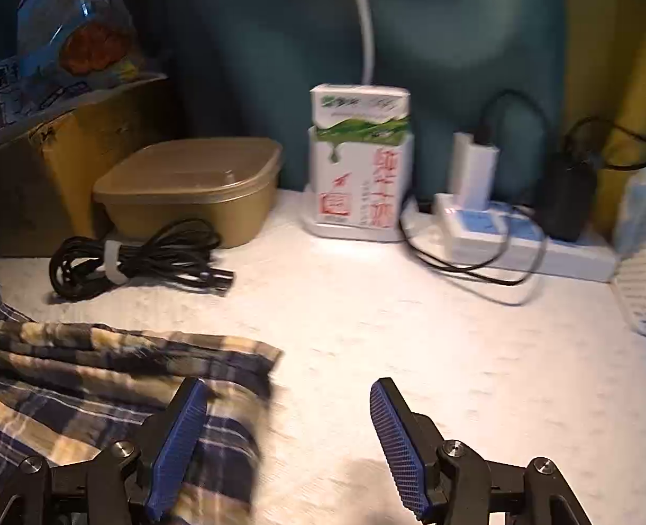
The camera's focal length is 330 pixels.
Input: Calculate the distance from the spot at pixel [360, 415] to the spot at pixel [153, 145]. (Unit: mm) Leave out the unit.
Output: 321
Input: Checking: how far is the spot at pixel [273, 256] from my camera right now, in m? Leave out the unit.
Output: 0.244
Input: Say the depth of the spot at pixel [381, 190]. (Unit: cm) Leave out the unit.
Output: 23.4
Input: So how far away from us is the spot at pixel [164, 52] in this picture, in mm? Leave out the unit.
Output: 260
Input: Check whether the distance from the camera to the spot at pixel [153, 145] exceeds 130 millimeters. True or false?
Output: true
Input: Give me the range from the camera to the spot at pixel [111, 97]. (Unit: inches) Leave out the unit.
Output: 8.7
